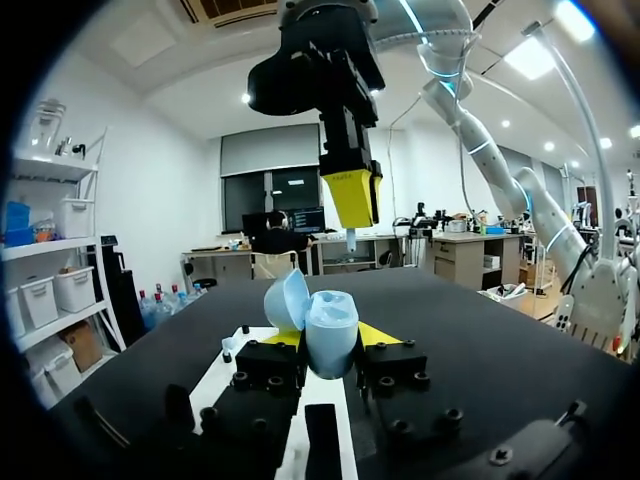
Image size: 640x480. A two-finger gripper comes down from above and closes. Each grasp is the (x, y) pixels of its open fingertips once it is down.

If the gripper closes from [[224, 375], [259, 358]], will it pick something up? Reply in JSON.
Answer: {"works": false, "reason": "misses"}

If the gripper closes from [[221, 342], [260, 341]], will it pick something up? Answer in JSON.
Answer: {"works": false, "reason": "misses"}

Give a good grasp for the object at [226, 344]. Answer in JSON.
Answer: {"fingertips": [[213, 362], [247, 348]]}

